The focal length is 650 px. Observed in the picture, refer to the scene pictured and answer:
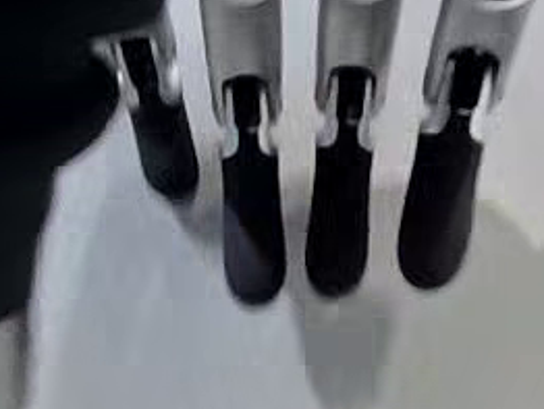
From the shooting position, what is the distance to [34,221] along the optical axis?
0.252 ft

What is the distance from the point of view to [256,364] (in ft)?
0.738

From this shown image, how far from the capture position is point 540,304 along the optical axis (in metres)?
0.237

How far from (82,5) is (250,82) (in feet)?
0.262

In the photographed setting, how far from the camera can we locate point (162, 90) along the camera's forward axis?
180 mm

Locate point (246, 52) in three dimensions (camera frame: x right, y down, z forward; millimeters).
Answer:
(-5, -31, 134)

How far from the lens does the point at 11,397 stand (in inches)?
3.92

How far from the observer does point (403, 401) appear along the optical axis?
22.2cm

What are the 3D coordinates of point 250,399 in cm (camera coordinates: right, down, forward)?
(-0.7, 6.7, 22.1)

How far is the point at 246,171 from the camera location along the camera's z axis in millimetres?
153

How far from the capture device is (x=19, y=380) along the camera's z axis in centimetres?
10.1

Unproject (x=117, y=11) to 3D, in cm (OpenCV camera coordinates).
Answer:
(-1.5, -1.9, 6.4)

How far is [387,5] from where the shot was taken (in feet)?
0.424
